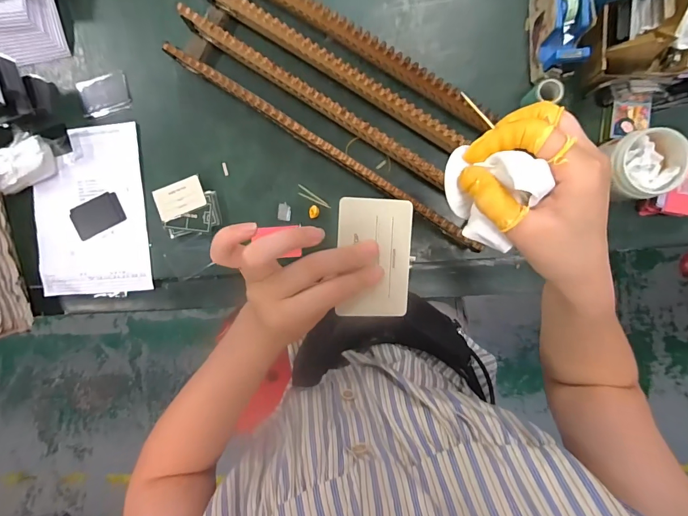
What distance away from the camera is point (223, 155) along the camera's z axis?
2.100ft

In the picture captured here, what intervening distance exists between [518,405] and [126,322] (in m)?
1.472

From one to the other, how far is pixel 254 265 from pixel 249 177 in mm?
446

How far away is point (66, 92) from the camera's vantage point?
0.664m

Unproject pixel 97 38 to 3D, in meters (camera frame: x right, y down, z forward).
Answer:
(-0.421, -0.376, 0.646)

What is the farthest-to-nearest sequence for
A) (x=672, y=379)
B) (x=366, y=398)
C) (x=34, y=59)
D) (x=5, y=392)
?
(x=5, y=392), (x=672, y=379), (x=34, y=59), (x=366, y=398)

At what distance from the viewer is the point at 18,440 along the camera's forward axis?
5.184 feet

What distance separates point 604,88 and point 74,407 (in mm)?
1944

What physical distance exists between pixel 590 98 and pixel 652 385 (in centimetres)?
121.1

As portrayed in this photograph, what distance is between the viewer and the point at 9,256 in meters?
0.672

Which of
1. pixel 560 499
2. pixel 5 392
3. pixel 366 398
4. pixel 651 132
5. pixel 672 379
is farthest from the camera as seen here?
pixel 5 392

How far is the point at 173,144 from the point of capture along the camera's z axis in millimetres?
647

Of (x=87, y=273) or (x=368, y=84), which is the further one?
(x=87, y=273)

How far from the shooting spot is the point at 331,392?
359mm

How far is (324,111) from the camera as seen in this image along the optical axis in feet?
1.915

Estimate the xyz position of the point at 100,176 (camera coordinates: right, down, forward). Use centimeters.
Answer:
(-42.9, -14.4, 66.6)

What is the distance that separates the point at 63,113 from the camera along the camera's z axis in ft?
2.195

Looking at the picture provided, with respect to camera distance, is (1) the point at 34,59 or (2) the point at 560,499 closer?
(2) the point at 560,499

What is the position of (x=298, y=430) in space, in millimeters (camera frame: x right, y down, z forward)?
(-38, 142, 313)

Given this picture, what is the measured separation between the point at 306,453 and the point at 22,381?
1.838 meters

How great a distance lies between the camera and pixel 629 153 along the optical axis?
0.518 m

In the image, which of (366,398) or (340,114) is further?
(340,114)

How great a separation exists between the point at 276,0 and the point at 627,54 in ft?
1.709
